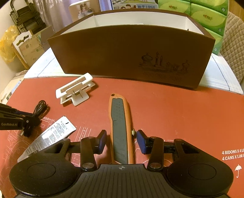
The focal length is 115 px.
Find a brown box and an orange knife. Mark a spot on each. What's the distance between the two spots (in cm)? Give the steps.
Brown box: pixel (131, 50), depth ≈ 18.2 cm
Orange knife: pixel (120, 129), depth ≈ 14.4 cm
Gap across the image ≈ 12.8 cm
Depth gap = 18.2 − 14.4 = 3.8 cm
Total distance = √(gap across the image² + depth gap²) = √(12.8² + 3.8²) = 13.4 cm
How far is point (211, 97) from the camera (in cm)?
19.1
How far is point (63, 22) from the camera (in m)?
1.185
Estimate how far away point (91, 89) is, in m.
0.243
